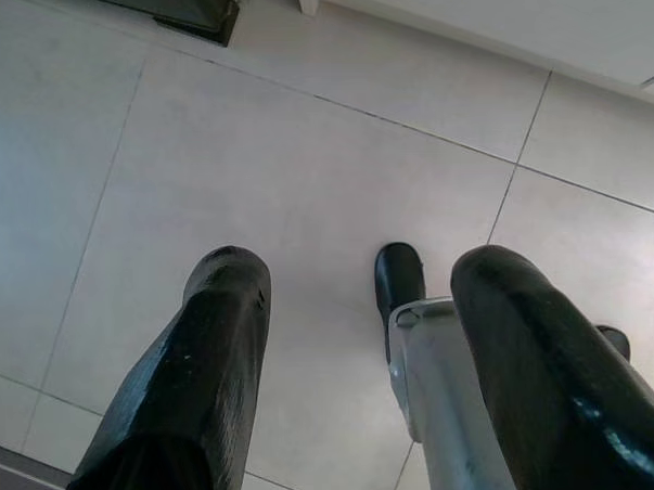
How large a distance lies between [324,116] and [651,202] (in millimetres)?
468

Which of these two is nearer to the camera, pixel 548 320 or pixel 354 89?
pixel 548 320

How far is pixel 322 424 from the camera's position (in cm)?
65.6

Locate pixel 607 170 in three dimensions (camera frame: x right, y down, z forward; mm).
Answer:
(389, -103, 603)

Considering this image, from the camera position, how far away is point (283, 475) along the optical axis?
0.67m

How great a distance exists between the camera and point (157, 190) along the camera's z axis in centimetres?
66.7

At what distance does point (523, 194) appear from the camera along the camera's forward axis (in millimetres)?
613

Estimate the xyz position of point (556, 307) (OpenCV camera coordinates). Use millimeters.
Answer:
(38, 10, 72)

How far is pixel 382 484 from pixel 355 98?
0.57 meters

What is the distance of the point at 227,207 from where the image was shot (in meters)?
0.66

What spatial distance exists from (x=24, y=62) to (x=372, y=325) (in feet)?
2.14

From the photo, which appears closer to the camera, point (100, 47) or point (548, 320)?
point (548, 320)

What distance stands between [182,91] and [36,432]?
580 mm

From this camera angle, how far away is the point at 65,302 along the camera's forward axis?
0.69 meters

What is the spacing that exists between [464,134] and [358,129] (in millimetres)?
150

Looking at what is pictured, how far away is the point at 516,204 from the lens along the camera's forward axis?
0.61 m

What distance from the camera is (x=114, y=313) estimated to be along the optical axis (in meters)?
0.69

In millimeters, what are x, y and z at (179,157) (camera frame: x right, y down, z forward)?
(-219, -130, 662)

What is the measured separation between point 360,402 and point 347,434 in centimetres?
5.3

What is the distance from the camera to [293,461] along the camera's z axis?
665 mm
